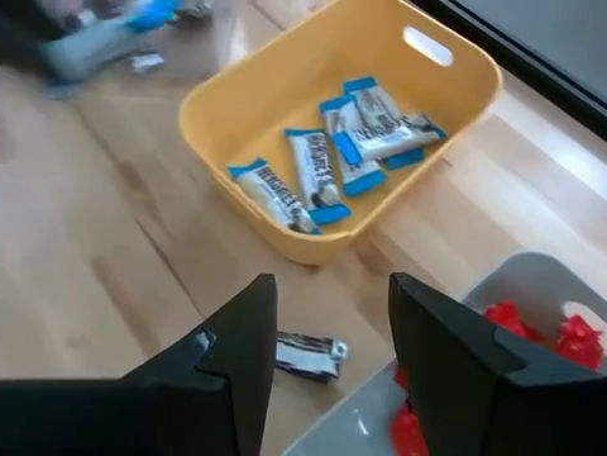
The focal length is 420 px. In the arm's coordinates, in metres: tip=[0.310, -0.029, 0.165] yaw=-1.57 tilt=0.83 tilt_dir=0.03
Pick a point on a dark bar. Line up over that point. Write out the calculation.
Dark bar: pixel (309, 355)
Spot straight below the gripper: (330, 377)
Offset right in the picture ≈ -0.013 m
Offset up in the picture ≈ 0.012 m
Picture right, in the arm's axes = (cos(yaw), sin(yaw)) = (cos(-1.57), sin(-1.57)) = (0.001, -1.000)
Picture up, in the arm's axes = (-sin(yaw), cos(yaw)) = (1.000, 0.001)
Move = offset right · picture right + offset up · picture up = -0.013 · (0.001, -1.000) + 0.012 · (1.000, 0.001) = (0.012, 0.013) m
New position = tip + move = (0.310, -0.029) + (0.012, 0.013) = (0.322, -0.016) m
Length of the move = √(0.012² + 0.013²) = 0.018 m
Already lined up (within 0.02 m)? 0.018 < 0.02, so yes
